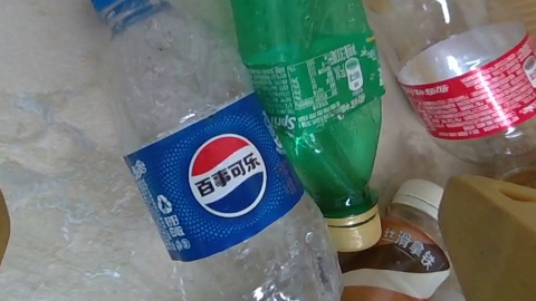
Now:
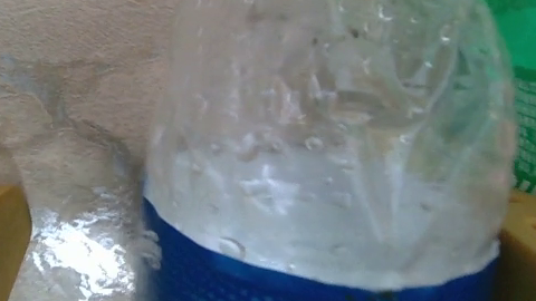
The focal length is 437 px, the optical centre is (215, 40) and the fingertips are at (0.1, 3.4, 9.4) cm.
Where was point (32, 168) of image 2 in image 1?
[35, 150]
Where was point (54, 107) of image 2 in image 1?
[46, 116]
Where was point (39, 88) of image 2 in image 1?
[38, 106]
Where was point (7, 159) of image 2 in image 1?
[21, 146]
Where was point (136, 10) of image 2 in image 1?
[85, 64]
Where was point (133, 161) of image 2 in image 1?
[89, 143]
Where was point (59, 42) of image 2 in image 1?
[48, 82]
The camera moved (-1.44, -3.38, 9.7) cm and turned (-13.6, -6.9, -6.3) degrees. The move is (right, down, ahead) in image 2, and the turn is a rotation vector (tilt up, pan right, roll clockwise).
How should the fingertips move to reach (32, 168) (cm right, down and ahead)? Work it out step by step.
Same point in image 1: (35, 150)
Lens distortion: small
Corrected for the turn = (35, 150) rotated by (13.6, 6.9, 6.3) degrees = (93, 26)
Parallax in y = 26 - 168 = -142 px
Pixels from centre = 26 - 40 = -14 px
Depth = (focal length · move down - pixels from centre · move ahead) / parallax = (437 · (-3.38) - (-14) · 9.7) / (-142) = (-1477.06 - (-135.8)) / (-142) = -1341.26 / (-142) = 9.4 cm
Right of the camera = (x - centre x) · depth / focal length = (32 - 215) · 9.4 / 437 = -3.9 cm
Down from the camera = (y - centre y) · depth / focal length = (168 - 40) · 9.4 / 437 = 2.8 cm
Offset = (right, down, depth) - fingertips = (-3.9, 2.8, 9.4) - (0.1, 3.4, 9.4) = (-4.0, -0.6, 0.0) cm
Would the fingertips close on that exact spot? maybe
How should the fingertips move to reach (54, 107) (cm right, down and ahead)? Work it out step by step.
Same point in image 1: (46, 116)
Lens distortion: small
Corrected for the turn = (46, 116) rotated by (13.6, 6.9, 6.3) degrees = (104, -5)
Parallax in y = -5 - 107 = -112 px
Pixels from centre = -5 - 40 = -45 px
Depth = (focal length · move down - pixels from centre · move ahead) / parallax = (437 · (-3.38) - (-45) · 9.7) / (-112) = (-1477.06 - (-436.5)) / (-112) = -1040.56 / (-112) = 9.3 cm
Right of the camera = (x - centre x) · depth / focal length = (54 - 215) · 9.3 / 437 = -3.4 cm
Down from the camera = (y - centre y) · depth / focal length = (107 - 40) · 9.3 / 437 = 1.4 cm
Offset = (right, down, depth) - fingertips = (-3.4, 1.4, 9.3) - (0.1, 3.4, 9.4) = (-3.5, -2.0, -0.1) cm
Would the fingertips close on that exact spot? no
